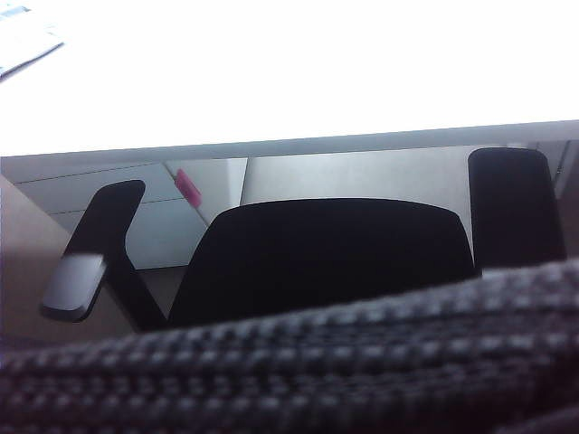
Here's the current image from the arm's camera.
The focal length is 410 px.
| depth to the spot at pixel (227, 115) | 49.0 cm. |
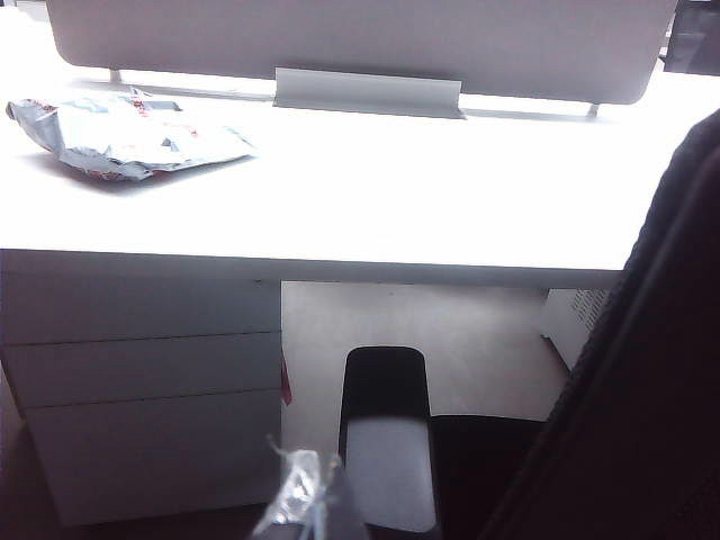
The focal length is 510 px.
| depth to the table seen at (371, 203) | 61.2 cm. |
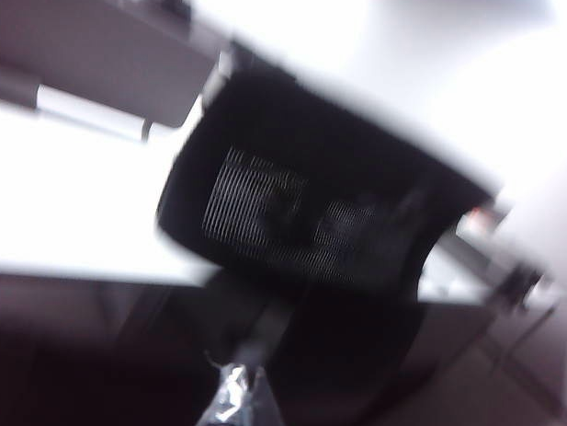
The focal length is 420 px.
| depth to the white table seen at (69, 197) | 78.2 cm. |
